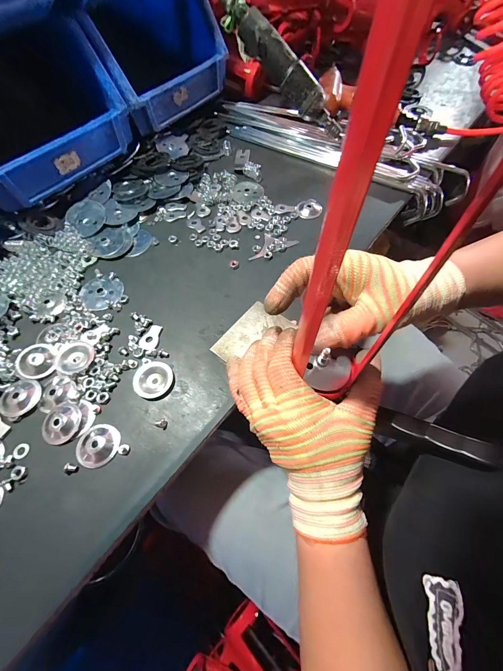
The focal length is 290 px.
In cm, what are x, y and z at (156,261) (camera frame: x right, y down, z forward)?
(-11.3, -8.9, 35.0)

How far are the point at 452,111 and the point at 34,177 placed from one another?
65.7 centimetres

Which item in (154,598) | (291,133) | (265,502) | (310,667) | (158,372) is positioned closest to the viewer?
(310,667)

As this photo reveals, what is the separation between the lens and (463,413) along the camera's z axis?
0.207m

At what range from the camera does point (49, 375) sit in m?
0.282

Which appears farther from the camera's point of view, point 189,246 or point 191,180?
point 191,180

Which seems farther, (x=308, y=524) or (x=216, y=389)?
(x=216, y=389)

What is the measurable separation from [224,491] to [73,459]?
160 millimetres

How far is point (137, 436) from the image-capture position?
25.5 cm

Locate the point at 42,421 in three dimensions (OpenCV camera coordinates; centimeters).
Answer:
(-18.2, 7.4, 26.5)

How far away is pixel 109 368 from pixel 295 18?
722 mm

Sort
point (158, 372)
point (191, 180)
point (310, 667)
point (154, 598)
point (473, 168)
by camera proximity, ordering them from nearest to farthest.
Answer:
point (310, 667) → point (158, 372) → point (191, 180) → point (154, 598) → point (473, 168)

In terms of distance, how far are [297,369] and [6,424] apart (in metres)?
0.257

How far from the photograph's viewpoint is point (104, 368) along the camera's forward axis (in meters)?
0.283

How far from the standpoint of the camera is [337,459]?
0.199 metres

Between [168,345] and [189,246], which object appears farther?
[189,246]

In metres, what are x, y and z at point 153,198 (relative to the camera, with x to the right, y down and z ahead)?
(-0.131, -0.186, 0.393)

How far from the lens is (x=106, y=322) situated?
30.8 cm

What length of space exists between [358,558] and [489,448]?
0.117 meters

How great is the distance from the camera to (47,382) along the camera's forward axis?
0.280m

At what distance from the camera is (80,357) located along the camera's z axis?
28.5 cm

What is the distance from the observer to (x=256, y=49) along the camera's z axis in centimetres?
36.4

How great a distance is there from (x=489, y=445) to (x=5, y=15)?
570mm
